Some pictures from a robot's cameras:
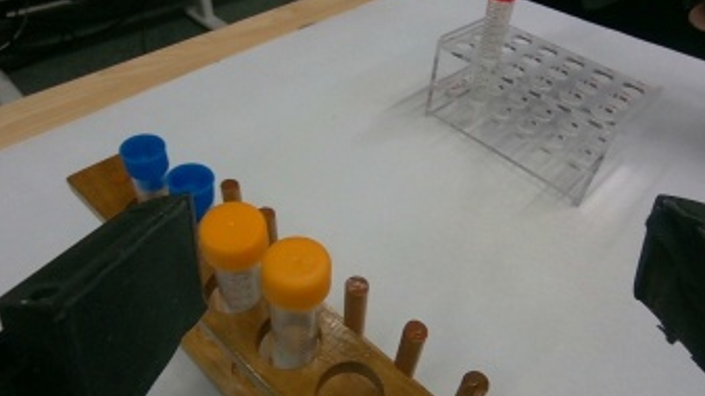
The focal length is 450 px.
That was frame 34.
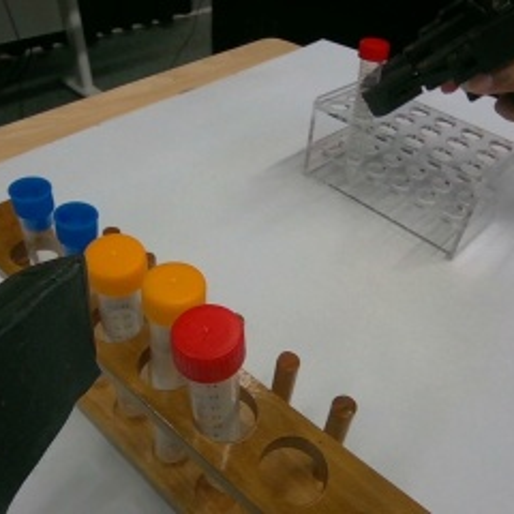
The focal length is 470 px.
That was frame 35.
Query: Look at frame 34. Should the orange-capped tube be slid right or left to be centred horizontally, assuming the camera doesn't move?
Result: right
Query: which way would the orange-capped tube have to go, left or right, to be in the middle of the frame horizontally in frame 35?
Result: right
